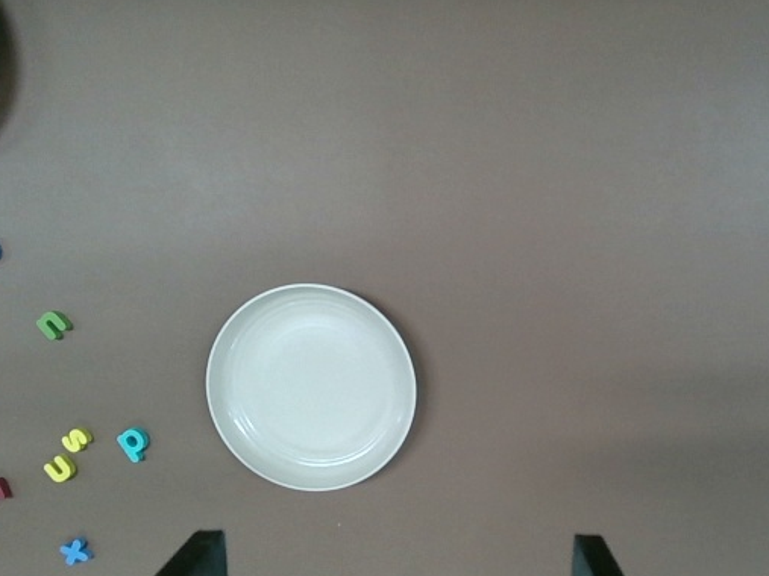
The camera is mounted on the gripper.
**Measure the width of the plate located at (310, 369) from the image. Report lengths in centimeters.**
19.6 centimeters

